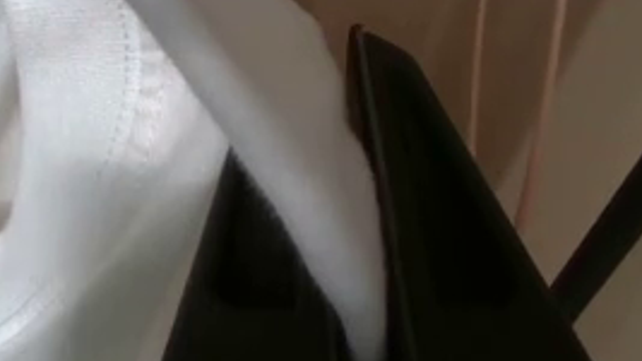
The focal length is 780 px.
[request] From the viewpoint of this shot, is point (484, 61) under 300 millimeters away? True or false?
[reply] False.
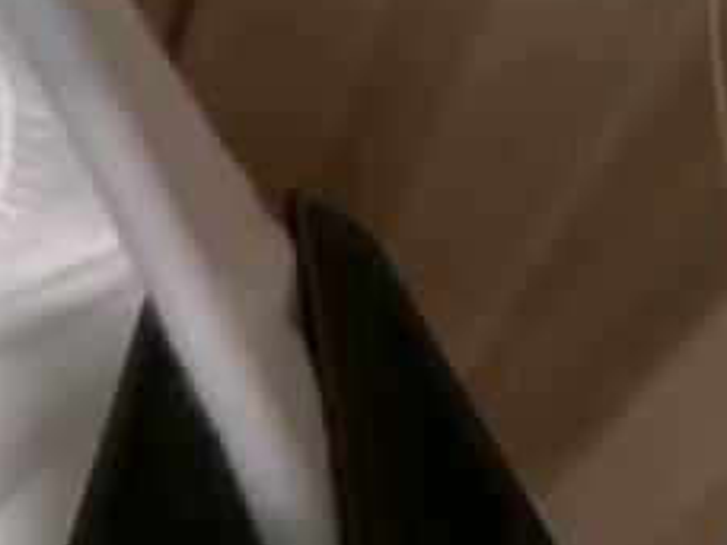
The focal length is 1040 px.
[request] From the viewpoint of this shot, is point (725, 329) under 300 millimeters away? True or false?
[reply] False.
